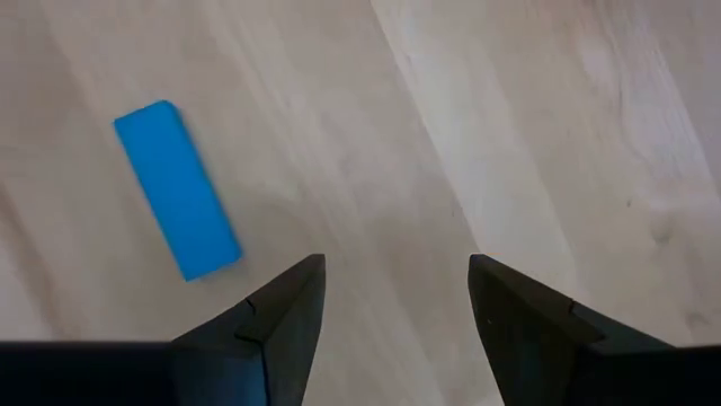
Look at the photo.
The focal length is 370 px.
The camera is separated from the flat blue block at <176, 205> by 15.8 cm.
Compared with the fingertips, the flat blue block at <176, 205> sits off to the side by 9.3 cm left.
